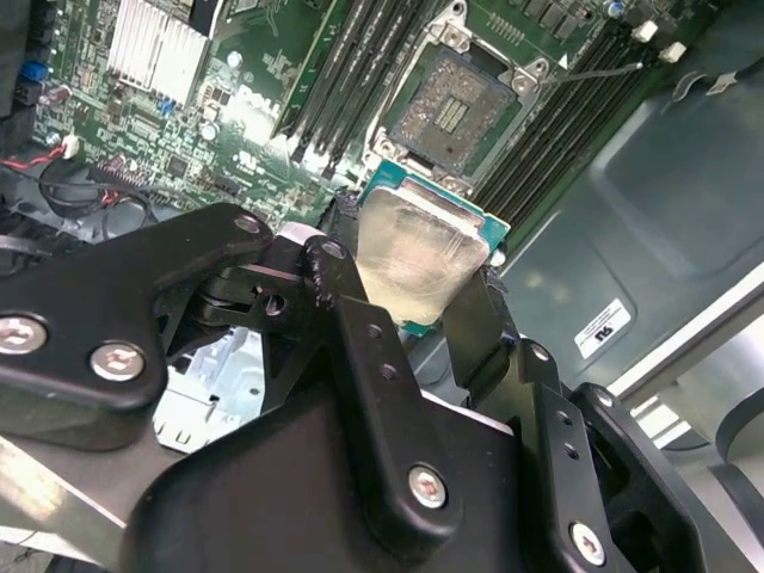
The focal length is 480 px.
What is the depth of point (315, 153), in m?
0.280
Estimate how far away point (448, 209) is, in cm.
14.1
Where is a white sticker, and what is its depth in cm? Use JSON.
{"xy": [614, 316], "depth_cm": 22.4}
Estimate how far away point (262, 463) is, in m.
0.061
